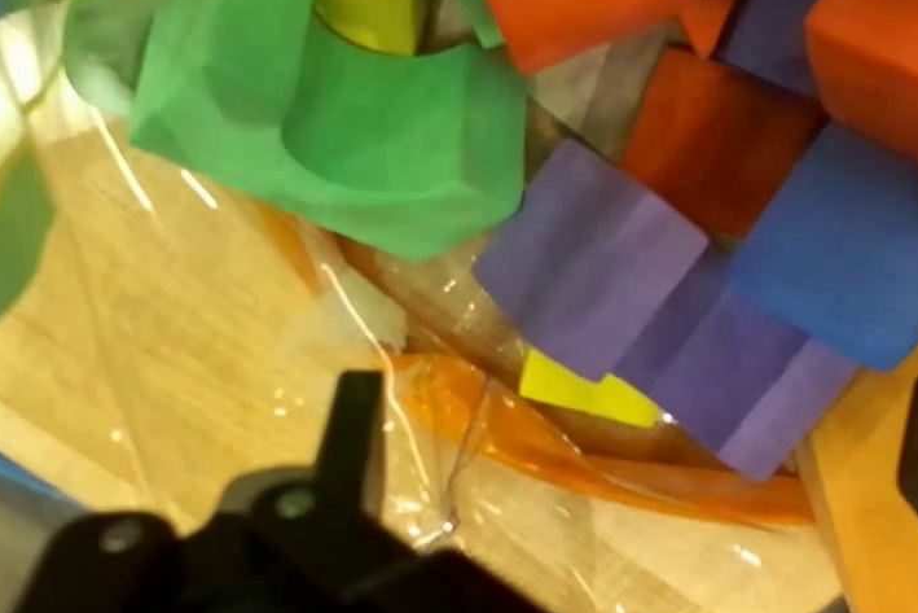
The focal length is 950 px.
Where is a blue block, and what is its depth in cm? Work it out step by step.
Location: (865, 245)
Endpoints: (812, 337), (908, 162)
Size in pixels = √((908 − 812)² + (337 − 162)²) = 200 px
Physical size ≈ 3.7 cm
Depth = focal length × physical size / size in pixels = 950 × 3.7 / 200 = 17.6 cm
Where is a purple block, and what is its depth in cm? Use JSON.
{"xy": [592, 259], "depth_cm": 18.1}
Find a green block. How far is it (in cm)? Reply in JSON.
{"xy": [328, 136], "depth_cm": 19.7}
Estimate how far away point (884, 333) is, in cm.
17.5
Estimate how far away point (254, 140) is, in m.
0.185
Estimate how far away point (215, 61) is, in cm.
17.4
